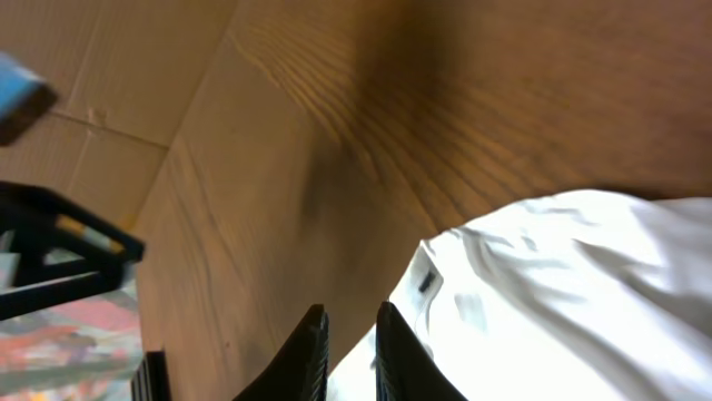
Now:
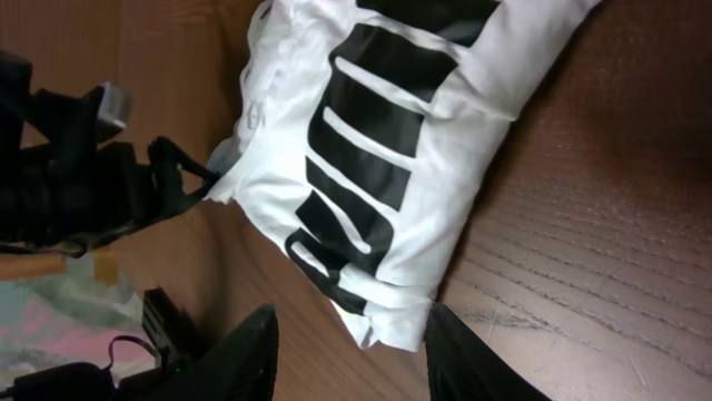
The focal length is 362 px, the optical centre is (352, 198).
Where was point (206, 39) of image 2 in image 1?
[330, 171]
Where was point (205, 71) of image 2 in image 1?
[312, 209]
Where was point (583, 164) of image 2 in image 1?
out of view
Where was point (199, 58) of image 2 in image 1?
[311, 182]
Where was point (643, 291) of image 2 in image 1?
out of view
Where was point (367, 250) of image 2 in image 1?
out of view
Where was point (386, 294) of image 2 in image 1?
out of view
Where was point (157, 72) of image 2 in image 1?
[253, 126]
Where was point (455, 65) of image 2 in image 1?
out of view
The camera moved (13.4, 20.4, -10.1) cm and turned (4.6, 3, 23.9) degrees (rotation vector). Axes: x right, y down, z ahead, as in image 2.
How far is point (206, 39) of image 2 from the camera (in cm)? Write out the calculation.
In image 1: (330, 171)
Lens distortion: small
Without the rotation = (330, 171) rotated by (-4.6, -3, -23.9) degrees = (308, 214)
Disparity in y = 214 - 39 = 175 px
Pixels from centre = 214 - 198 = 16 px
Depth = (focal length * move down - pixels from centre * move ahead) / disparity = (362 * 20.4 - 16 * (-10.1)) / 175 = (7384.8 - (-161.6)) / 175 = 7546.4 / 175 = 43.1 cm
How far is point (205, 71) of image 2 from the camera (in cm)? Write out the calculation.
In image 1: (312, 209)
Lens distortion: small
Without the rotation = (312, 209) rotated by (-4.6, -3, -23.9) degrees = (307, 257)
Disparity in y = 257 - 71 = 186 px
Pixels from centre = 257 - 198 = 59 px
Depth = (focal length * move down - pixels from centre * move ahead) / disparity = (362 * 20.4 - 59 * (-10.1)) / 186 = (7384.8 - (-595.9)) / 186 = 7980.7 / 186 = 42.9 cm
